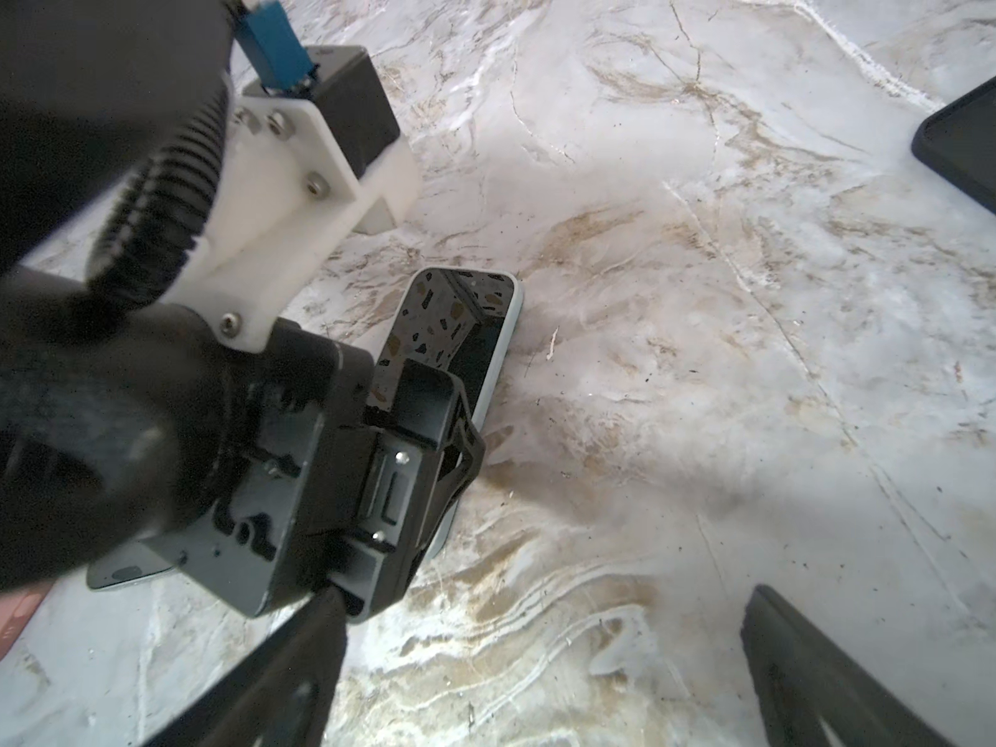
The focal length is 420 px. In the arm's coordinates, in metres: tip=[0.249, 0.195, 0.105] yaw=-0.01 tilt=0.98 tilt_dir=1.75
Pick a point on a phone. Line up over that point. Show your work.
Phone: at (461, 307)
Where the gripper would land: (601, 607)
Error right in the image ≈ -0.068 m
Error up in the image ≈ 0.141 m
Image right, in the arm's axes = (cos(yaw), sin(yaw)) = (cos(-0.01), sin(-0.01)) = (1.000, -0.010)
Image up, in the arm's axes = (-sin(yaw), cos(yaw)) = (0.010, 1.000)
Move = error right × image right + error up × image up = -0.068 × (1.000, -0.010) + 0.141 × (0.010, 1.000) = (-0.067, 0.142) m
Goal = tip + move = (0.249, 0.195) + (-0.067, 0.142) = (0.182, 0.337) m
Distance to move = √((-0.067)² + 0.142²) = 0.157 m
Lined up already (within 0.02 m)? 0.157 ≥ 0.02, so no
